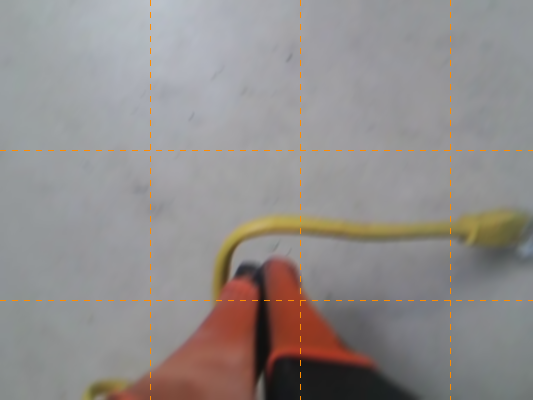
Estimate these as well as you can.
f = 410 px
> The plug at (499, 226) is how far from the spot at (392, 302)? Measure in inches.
Roughly 2.0 inches.
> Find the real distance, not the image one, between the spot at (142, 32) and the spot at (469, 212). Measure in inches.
Roughly 6.0 inches.
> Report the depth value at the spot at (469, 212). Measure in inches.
Roughly 6.3 inches.
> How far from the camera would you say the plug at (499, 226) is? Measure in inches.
Roughly 5.6 inches.
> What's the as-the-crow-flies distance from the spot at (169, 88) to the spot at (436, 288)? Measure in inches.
Roughly 5.4 inches.
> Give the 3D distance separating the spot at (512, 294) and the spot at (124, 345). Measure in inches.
Roughly 6.3 inches.
